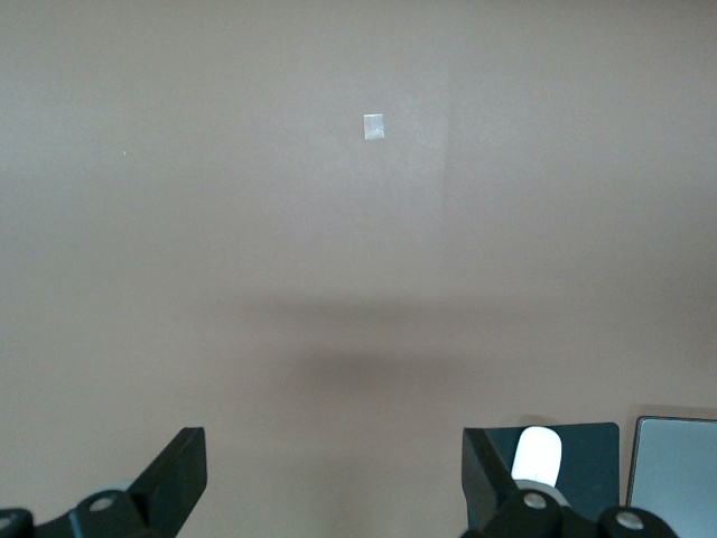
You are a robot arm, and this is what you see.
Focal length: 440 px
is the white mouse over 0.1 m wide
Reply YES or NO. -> NO
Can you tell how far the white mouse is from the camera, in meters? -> 0.570 m
